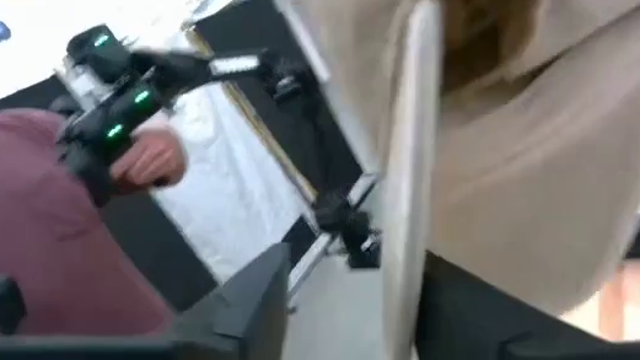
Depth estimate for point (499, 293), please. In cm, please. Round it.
7 cm
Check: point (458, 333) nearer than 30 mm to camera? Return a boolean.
False
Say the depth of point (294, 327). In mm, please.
2235 mm
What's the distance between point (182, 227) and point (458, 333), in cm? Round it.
217 cm
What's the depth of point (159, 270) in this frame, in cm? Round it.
192 cm
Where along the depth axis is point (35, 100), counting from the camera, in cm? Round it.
170 cm
